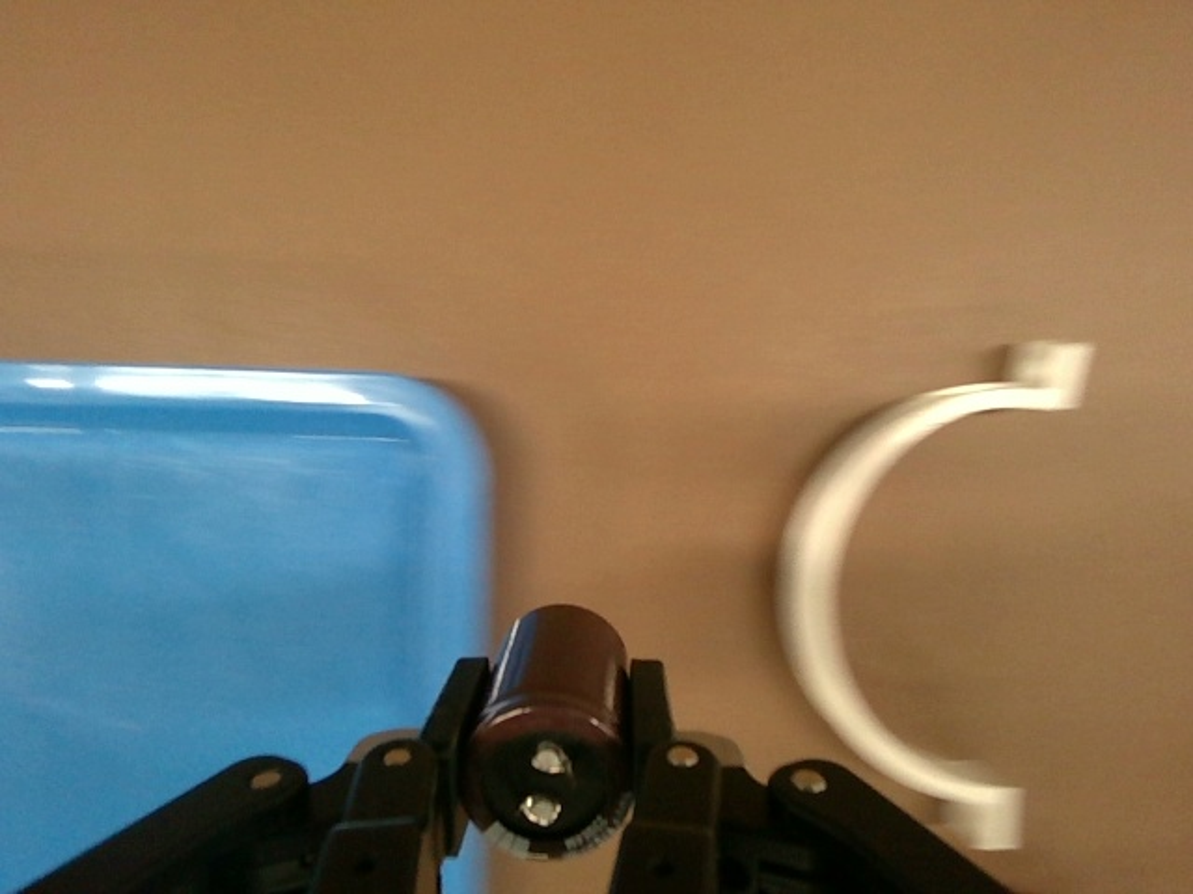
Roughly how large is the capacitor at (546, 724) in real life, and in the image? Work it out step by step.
True size ≈ 5.0 cm
Endpoints: (546, 606), (546, 859)
Size in the image = 859 − 606 = 253 px
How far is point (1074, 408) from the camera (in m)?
0.290
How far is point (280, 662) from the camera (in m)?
0.281
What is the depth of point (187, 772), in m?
0.282
